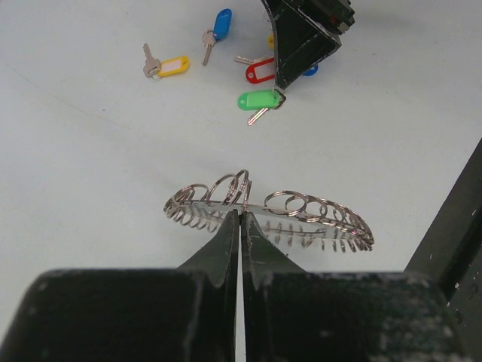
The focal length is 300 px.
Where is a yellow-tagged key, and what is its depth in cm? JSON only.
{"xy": [175, 65], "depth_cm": 37.2}
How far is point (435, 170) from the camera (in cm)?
29.3
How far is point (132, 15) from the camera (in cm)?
41.5
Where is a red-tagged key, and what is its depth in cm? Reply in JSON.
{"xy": [260, 72], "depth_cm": 34.6}
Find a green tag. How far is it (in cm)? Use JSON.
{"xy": [250, 101], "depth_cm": 34.5}
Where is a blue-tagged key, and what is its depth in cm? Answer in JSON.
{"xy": [223, 19], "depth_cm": 37.1}
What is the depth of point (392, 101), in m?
0.317
